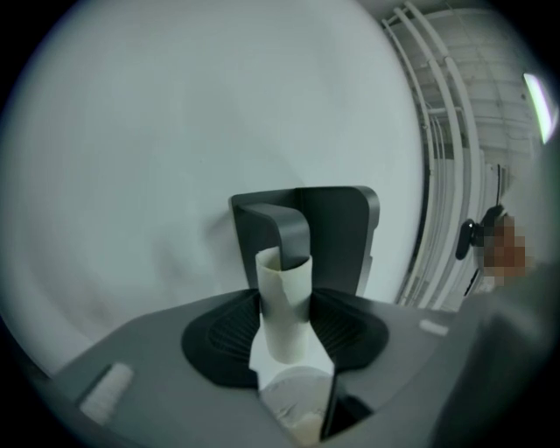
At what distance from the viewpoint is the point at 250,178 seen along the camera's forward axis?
0.124m

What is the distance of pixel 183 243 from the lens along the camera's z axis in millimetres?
105

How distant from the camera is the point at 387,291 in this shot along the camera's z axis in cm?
35.7

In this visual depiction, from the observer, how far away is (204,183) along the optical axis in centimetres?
10.6

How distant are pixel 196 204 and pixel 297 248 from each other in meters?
0.097

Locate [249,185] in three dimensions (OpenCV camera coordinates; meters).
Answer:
(-0.031, -0.038, 0.125)

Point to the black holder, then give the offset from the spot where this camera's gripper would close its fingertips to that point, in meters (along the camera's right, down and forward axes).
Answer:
(341,237), offset (0.045, -0.041, 0.001)

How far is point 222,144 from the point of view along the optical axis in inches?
4.18

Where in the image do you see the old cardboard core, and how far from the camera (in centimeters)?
(284, 307), 7.7 centimeters

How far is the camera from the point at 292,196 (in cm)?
14.7

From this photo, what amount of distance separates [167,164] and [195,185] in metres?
0.032

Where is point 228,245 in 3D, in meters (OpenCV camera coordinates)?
(-0.052, 0.022, 0.125)

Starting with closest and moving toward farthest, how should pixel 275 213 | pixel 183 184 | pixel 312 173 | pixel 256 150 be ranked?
pixel 275 213 → pixel 183 184 → pixel 256 150 → pixel 312 173

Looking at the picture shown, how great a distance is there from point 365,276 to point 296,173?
0.413 feet

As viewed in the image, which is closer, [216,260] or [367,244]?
[367,244]

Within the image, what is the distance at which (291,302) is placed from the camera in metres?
0.077

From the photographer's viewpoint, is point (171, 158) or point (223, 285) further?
point (223, 285)

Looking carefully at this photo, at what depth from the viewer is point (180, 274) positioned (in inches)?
4.19

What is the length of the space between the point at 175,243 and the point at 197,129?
0.107m
